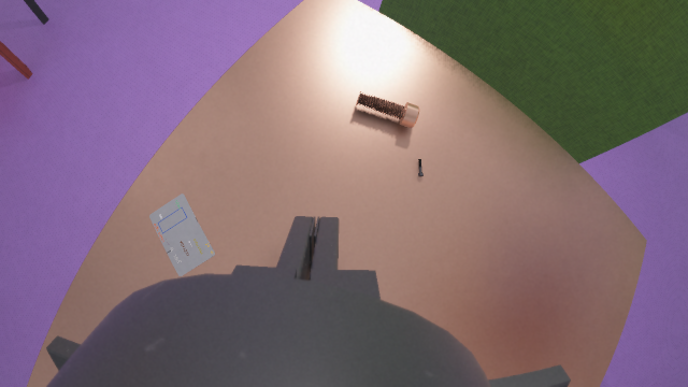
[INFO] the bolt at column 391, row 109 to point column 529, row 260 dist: 28.6 cm
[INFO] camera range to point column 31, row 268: 103.1 cm
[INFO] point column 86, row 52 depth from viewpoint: 131.9 cm
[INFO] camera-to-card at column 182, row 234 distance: 34.4 cm
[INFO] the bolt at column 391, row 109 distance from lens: 39.4 cm
